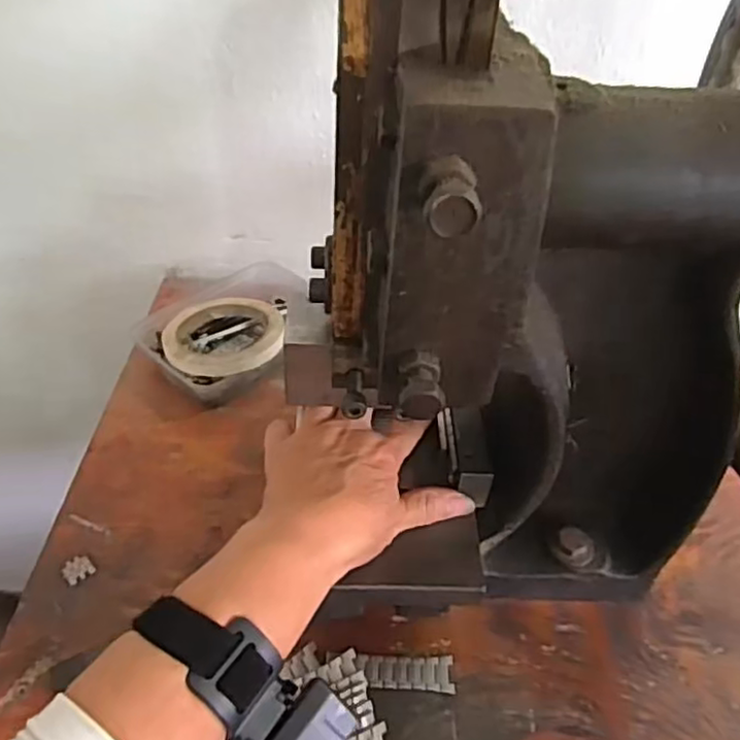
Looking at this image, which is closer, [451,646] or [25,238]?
[451,646]

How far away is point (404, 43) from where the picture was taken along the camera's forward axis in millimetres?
244

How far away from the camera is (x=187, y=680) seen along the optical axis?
0.904 feet

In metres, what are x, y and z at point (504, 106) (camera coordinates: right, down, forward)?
(0.043, -0.085, 0.218)

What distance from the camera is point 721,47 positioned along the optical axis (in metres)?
0.441

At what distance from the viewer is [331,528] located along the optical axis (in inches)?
13.04

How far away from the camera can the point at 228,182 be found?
65.2cm

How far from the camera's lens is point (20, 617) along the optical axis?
43.6cm

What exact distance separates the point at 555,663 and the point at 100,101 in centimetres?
58.5

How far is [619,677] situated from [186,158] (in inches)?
21.87

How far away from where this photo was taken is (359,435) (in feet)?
1.274

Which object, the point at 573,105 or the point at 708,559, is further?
the point at 708,559

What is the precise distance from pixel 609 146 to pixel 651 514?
253mm

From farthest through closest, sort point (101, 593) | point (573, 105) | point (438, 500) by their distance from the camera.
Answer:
point (101, 593)
point (438, 500)
point (573, 105)

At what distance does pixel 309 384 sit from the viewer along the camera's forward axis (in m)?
0.381

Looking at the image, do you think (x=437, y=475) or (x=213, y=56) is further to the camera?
(x=213, y=56)

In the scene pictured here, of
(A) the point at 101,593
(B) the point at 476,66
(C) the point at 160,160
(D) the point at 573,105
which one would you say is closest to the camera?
(B) the point at 476,66

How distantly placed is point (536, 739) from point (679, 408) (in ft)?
0.642

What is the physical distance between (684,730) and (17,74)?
28.20 inches

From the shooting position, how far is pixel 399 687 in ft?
1.370

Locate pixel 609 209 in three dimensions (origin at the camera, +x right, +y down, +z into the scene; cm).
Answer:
(10.5, -7.0, 29.5)

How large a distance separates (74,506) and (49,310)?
13.93 inches

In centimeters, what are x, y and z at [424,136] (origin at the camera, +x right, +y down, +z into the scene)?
(1.8, -7.7, 22.2)
